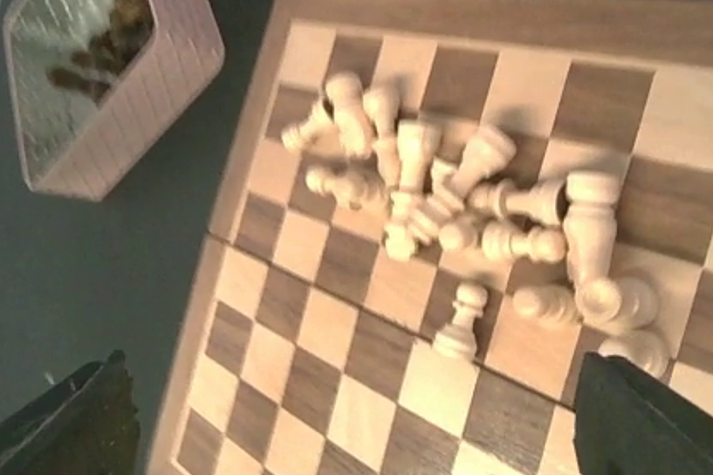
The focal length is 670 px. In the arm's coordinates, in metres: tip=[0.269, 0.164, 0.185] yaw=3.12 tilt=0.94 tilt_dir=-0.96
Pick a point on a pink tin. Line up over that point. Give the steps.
Pink tin: pixel (113, 30)
Spot straight below the gripper: (659, 361)
Error right in the image: about -0.348 m
Error up in the image: about 0.224 m
Image right, in the arm's axes = (cos(yaw), sin(yaw)) = (cos(3.12), sin(3.12)) = (-1.000, 0.022)
Image up, in the arm's axes = (-sin(yaw), cos(yaw)) = (-0.022, -1.000)
Move = error right * image right + error up * image up = -0.348 * (-1.000, 0.022) + 0.224 * (-0.022, -1.000) = (0.343, -0.232) m
Goal = tip + move = (0.269, 0.164) + (0.343, -0.232) = (0.612, -0.068) m
Distance to move = sqrt(0.343^2 + (-0.232)^2) = 0.414 m
Lined up before moving (within 0.02 m)? 0.414 >= 0.02, so no
